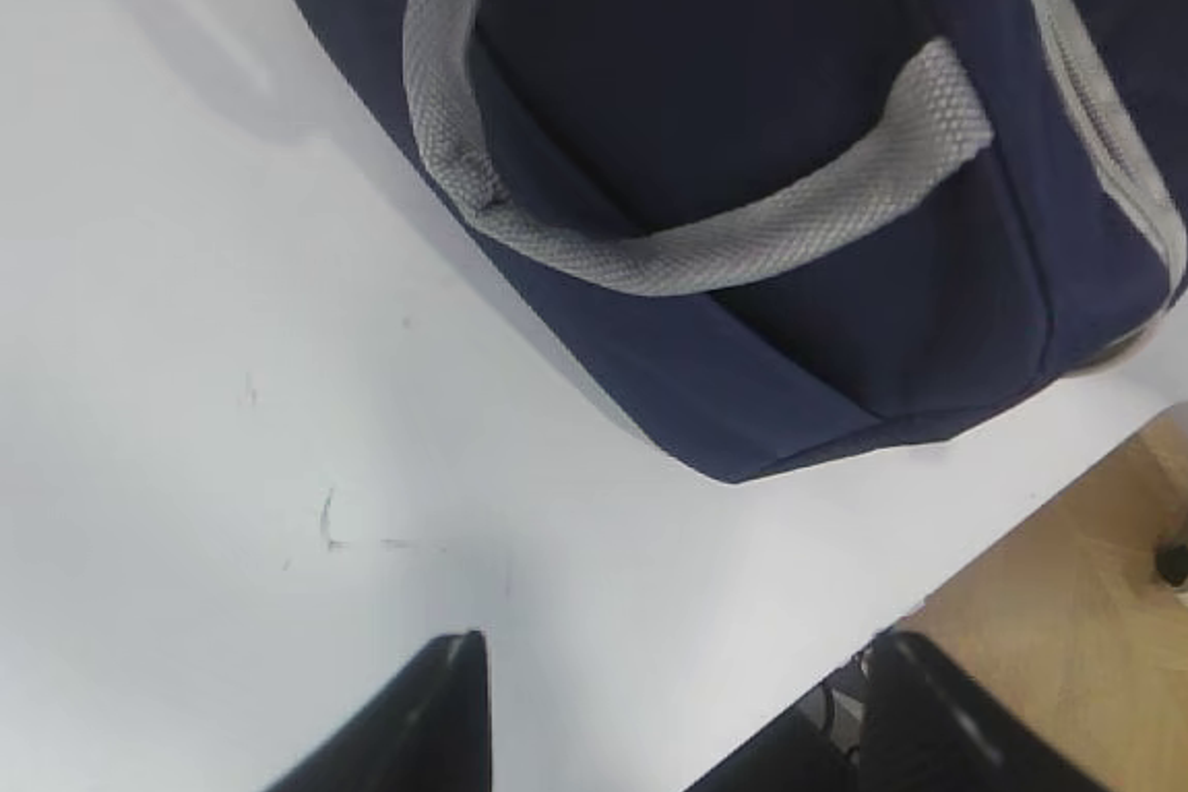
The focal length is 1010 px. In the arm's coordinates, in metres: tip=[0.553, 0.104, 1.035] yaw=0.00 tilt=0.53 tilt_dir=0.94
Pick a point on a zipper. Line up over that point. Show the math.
Zipper: at (1127, 170)
Going straight down, the gripper lands at: (435, 562)
Gap right in the image: about 0.101 m
Gap up in the image: about 0.086 m
Image right, in the arm's axes = (cos(yaw), sin(yaw)) = (cos(0.00), sin(0.00)) = (1.000, 0.000)
Image up, in the arm's axes = (-sin(yaw), cos(yaw)) = (0.000, 1.000)
Move = gap right * image right + gap up * image up = 0.101 * (1.000, 0.000) + 0.086 * (0.000, 1.000) = (0.101, 0.086) m
New position = tip + move = (0.553, 0.104) + (0.101, 0.086) = (0.654, 0.190) m
Distance to move = sqrt(0.101^2 + 0.086^2) = 0.133 m
Already lined up (within 0.02 m)? 0.133 >= 0.02, so no
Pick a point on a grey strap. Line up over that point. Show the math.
Grey strap: at (934, 129)
Going straight down, the gripper lands at: (435, 562)
Gap right in the image: about 0.055 m
Gap up in the image: about 0.086 m
Image right, in the arm's axes = (cos(yaw), sin(yaw)) = (cos(0.00), sin(0.00)) = (1.000, 0.000)
Image up, in the arm's axes = (-sin(yaw), cos(yaw)) = (0.000, 1.000)
Move = gap right * image right + gap up * image up = 0.055 * (1.000, 0.000) + 0.086 * (0.000, 1.000) = (0.055, 0.086) m
New position = tip + move = (0.553, 0.104) + (0.055, 0.086) = (0.608, 0.190) m
Distance to move = sqrt(0.055^2 + 0.086^2) = 0.102 m
Already lined up (within 0.02 m)? 0.102 >= 0.02, so no
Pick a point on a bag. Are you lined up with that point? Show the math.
Bag: at (823, 218)
Going straight down, the gripper lands at: (435, 562)
Gap right in the image: about 0.049 m
Gap up in the image: about 0.078 m
Image right, in the arm's axes = (cos(yaw), sin(yaw)) = (cos(0.00), sin(0.00)) = (1.000, 0.000)
Image up, in the arm's axes = (-sin(yaw), cos(yaw)) = (0.000, 1.000)
Move = gap right * image right + gap up * image up = 0.049 * (1.000, 0.000) + 0.078 * (0.000, 1.000) = (0.049, 0.078) m
New position = tip + move = (0.553, 0.104) + (0.049, 0.078) = (0.602, 0.182) m
Distance to move = sqrt(0.049^2 + 0.078^2) = 0.092 m
Lined up (within 0.02 m)? 0.092 >= 0.02, so no
